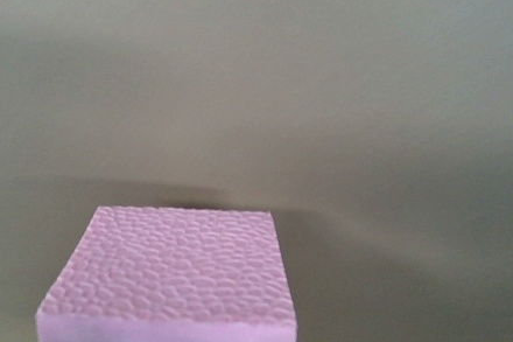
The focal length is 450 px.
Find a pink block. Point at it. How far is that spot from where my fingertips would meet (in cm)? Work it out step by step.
Where the fingertips would meet: at (180, 341), depth ≈ 16.4 cm
Pink block: at (167, 294), depth ≈ 11.4 cm
Ahead = object depth − fingertip depth = 11.4 − 16.4 = -5.0 cm
Right of the fingertips ≈ 0.0 cm
Down from the fingertips ≈ -3.1 cm
Total distance = √(ahead² + right² + down²) = √((-5.0)² + 0.0² + (-3.1)²) = 5.9 cm
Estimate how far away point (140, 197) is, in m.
0.197
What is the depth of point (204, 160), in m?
0.189
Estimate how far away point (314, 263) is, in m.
0.198
